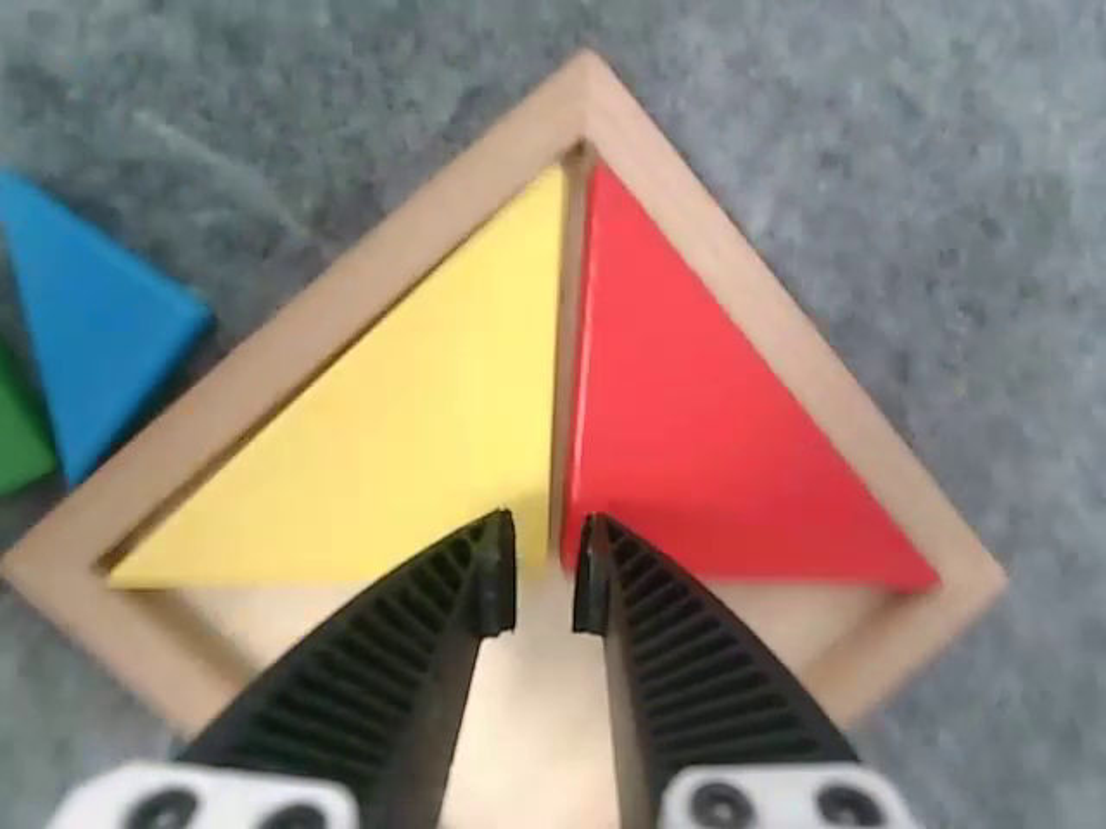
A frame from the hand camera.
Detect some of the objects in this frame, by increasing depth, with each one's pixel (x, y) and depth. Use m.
1. blue triangle block: [108, 329], 0.120 m
2. wooden tray: [184, 653], 0.128 m
3. yellow triangle block: [439, 417], 0.131 m
4. red triangle block: [683, 432], 0.133 m

